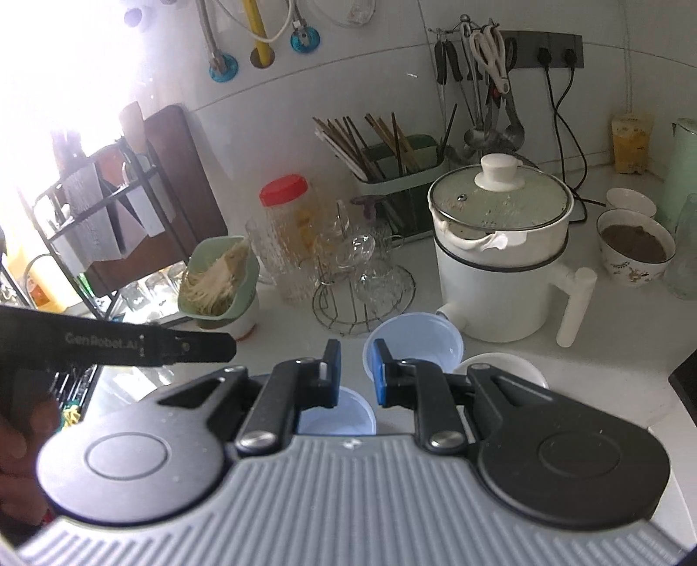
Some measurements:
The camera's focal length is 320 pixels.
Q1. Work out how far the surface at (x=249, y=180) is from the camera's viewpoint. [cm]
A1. 59.5

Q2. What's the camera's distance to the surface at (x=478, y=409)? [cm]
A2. 7.5

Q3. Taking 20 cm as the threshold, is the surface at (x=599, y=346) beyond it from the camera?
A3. Yes

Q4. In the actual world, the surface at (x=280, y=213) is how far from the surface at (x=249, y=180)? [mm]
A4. 127

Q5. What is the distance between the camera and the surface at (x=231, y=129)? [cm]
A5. 53.7

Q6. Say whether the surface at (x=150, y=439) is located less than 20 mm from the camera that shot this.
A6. No

